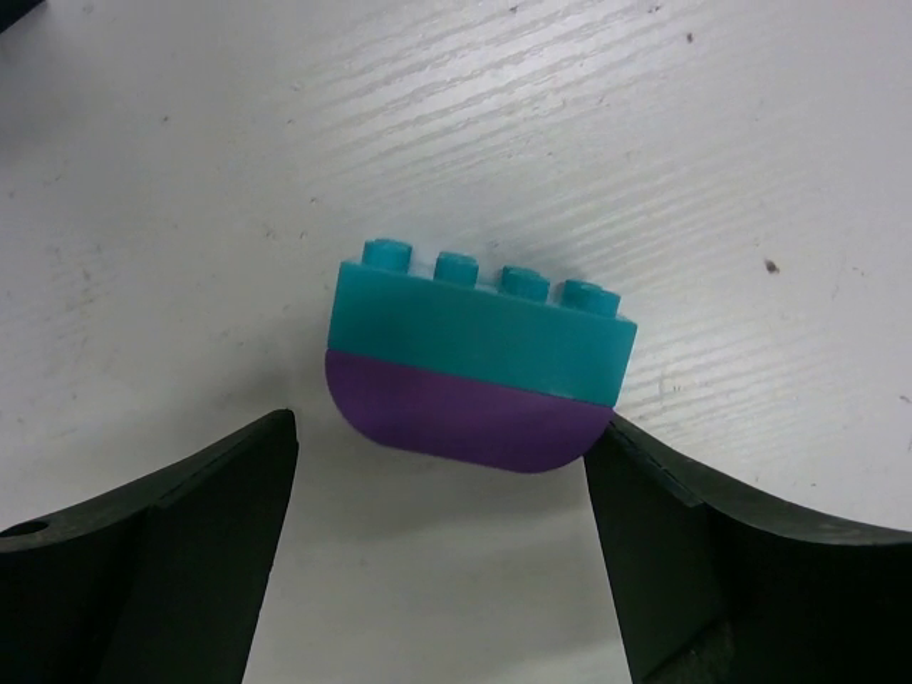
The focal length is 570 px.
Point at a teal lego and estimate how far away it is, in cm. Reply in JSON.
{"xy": [499, 334], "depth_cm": 11.8}
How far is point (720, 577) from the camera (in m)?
0.070
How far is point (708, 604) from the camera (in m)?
0.074
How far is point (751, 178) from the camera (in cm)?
14.1
